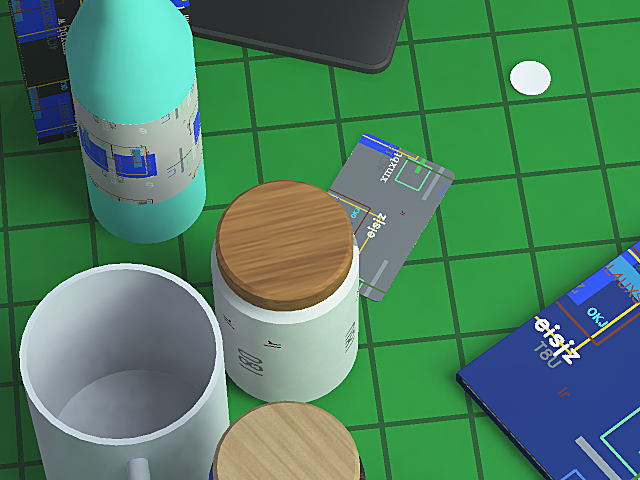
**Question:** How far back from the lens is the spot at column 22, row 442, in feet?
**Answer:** The estimated depth of the spot at column 22, row 442 from the camera is 4.1 feet.

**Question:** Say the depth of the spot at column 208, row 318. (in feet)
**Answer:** The spot at column 208, row 318 appears at a camera distance of 3.8 feet.

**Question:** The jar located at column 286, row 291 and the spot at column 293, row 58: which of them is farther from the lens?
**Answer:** Between the jar located at column 286, row 291 and the spot at column 293, row 58, the greater distance from the camera belongs to the spot at column 293, row 58.

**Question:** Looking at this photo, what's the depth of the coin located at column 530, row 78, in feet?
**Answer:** Relative to the camera, the coin located at column 530, row 78 sits at a depth of 4.5 feet.

